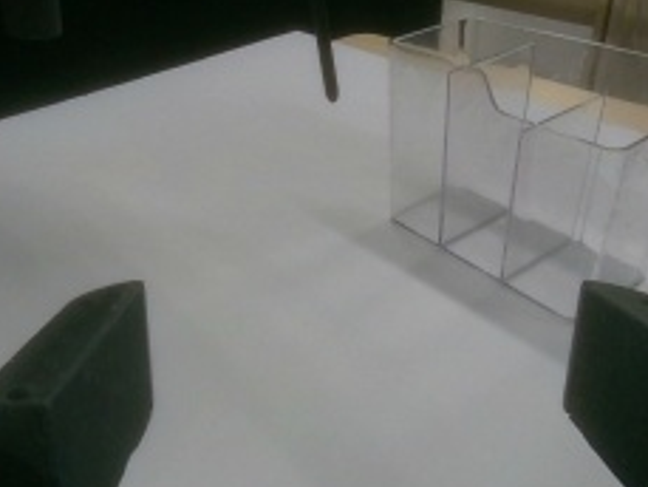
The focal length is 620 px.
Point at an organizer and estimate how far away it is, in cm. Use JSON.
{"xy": [601, 114], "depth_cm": 28.3}
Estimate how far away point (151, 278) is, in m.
0.331
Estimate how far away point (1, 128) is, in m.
0.514
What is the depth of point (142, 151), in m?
0.458
